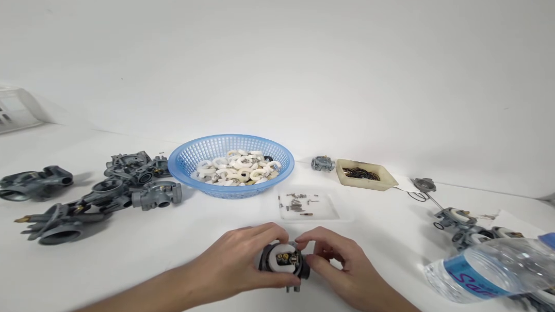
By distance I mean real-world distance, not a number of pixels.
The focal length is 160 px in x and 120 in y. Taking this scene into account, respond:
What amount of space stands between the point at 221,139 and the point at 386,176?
0.57 metres

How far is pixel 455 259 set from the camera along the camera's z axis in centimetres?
25.9

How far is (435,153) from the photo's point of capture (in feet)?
2.50

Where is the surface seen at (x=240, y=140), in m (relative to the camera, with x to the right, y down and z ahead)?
(-0.116, -0.065, 0.523)

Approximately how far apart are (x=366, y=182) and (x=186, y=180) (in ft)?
1.55

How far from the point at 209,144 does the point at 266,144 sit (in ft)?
0.55

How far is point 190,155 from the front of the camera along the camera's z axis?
43.2 centimetres

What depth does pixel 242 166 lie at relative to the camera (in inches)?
16.96

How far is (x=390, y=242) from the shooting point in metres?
0.34

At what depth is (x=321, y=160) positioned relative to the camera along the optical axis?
1.743ft

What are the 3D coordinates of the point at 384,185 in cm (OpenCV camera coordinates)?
(33.2, 12.2, 47.9)

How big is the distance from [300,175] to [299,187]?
0.06 m

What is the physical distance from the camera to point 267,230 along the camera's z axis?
0.24m

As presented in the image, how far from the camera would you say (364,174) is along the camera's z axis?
1.799 feet

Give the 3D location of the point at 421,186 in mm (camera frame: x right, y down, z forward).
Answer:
(511, 145, 534)

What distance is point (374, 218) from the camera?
0.40 meters
